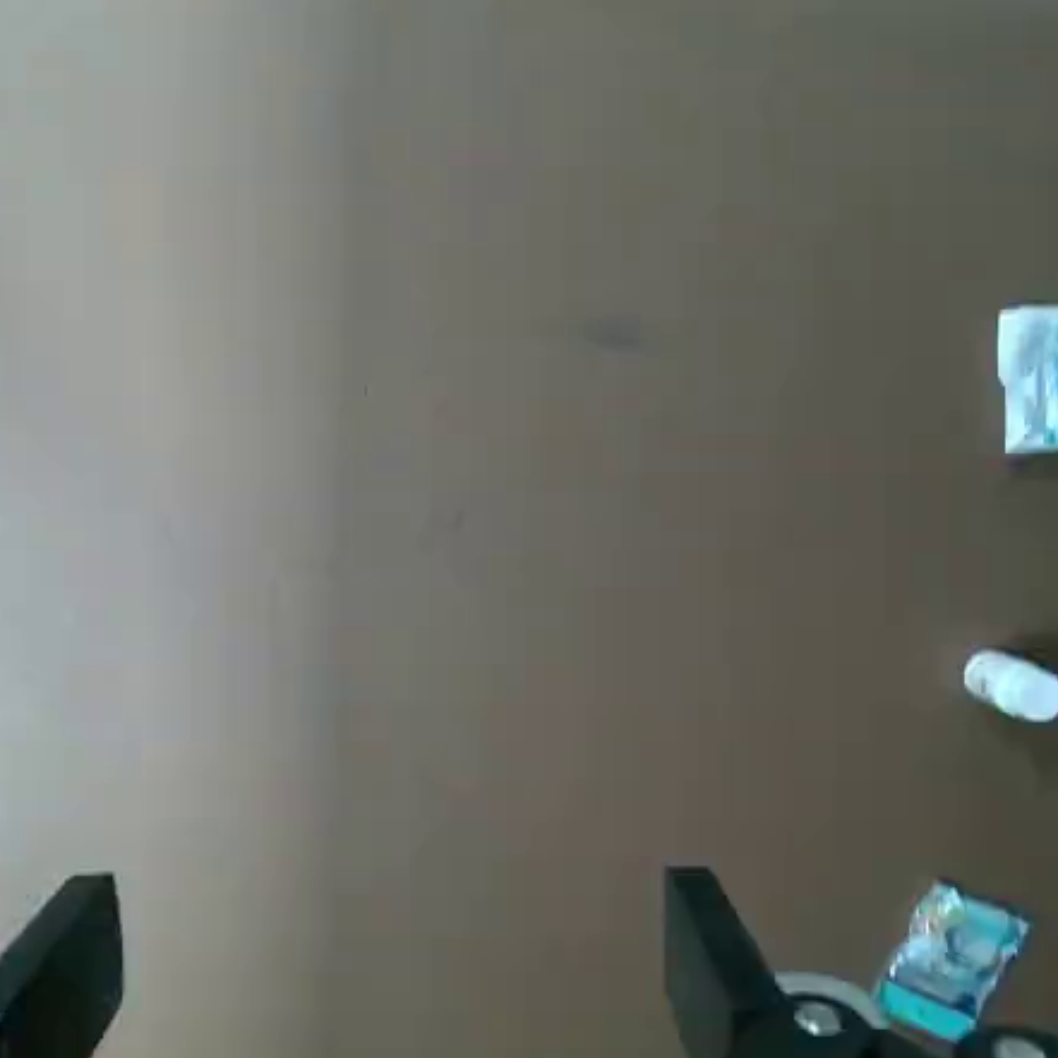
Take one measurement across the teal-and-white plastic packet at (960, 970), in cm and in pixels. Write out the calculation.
Physical size ~ 7.6 cm
Opposite edges: (900, 941), (997, 988)
Size in pixels = sqrt((997 - 900)**2 + (988 - 941)**2) = 108 px
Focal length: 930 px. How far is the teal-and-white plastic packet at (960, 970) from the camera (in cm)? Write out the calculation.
Depth = focal length * physical size / size in pixels = 930 * 7.6 / 108 = 65.4 cm
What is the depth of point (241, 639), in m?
0.612
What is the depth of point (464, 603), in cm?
60.7
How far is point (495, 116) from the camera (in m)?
0.574
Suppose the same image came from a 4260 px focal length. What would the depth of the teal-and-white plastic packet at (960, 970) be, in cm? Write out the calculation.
Depth = focal length * physical size / size in pixels = 4260 * 7.6 / 108 = 299.8 cm
